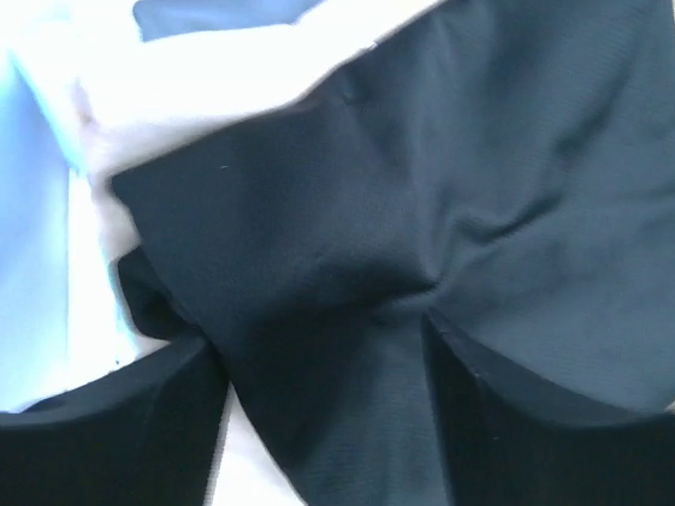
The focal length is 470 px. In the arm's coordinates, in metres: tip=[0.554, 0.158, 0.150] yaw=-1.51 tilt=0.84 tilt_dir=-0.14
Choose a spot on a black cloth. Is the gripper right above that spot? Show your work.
Black cloth: at (503, 171)
Spot straight below the gripper: (329, 315)
Error right in the image ≈ 0.070 m
Error up in the image ≈ 0.050 m
Image right, in the arm's axes = (cos(yaw), sin(yaw)) = (cos(-1.51), sin(-1.51)) = (0.061, -0.998)
Image up, in the arm's axes = (-sin(yaw), cos(yaw)) = (0.998, 0.061)
Move = error right · image right + error up · image up = 0.070 · (0.061, -0.998) + 0.050 · (0.998, 0.061) = (0.054, -0.067) m
Target = tip + move = (0.554, 0.158) + (0.054, -0.067) = (0.608, 0.091) m
Distance to move = √(0.054² + (-0.067)²) = 0.086 m
Lined up (within 0.02 m)? 0.086 ≥ 0.02, so no
